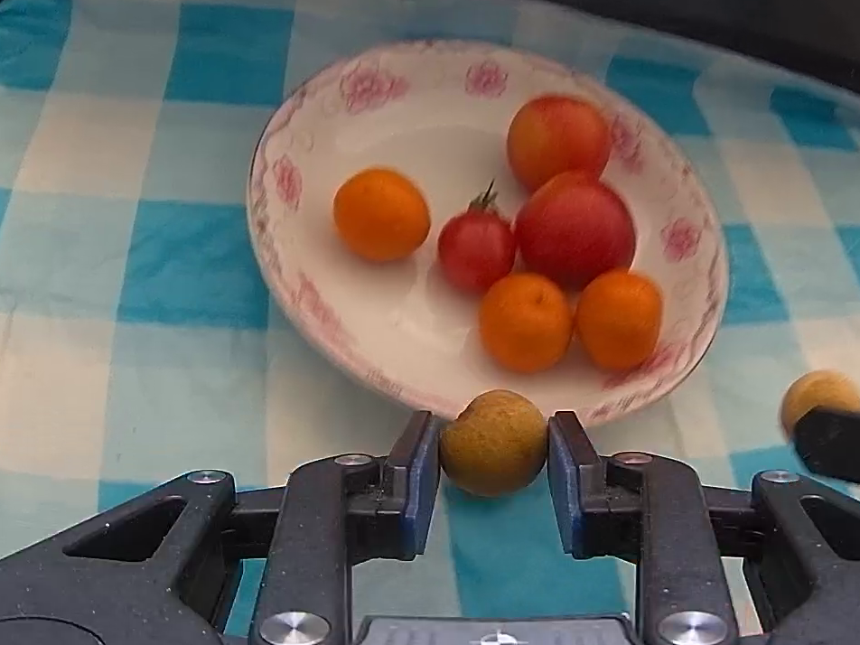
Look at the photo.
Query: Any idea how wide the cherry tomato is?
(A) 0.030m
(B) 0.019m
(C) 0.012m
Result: A
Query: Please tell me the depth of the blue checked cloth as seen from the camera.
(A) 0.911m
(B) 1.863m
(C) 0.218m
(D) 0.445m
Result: C
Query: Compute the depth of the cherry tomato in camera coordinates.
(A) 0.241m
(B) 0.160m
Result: A
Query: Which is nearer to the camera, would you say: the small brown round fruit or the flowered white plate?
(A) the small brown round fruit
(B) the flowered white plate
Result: A
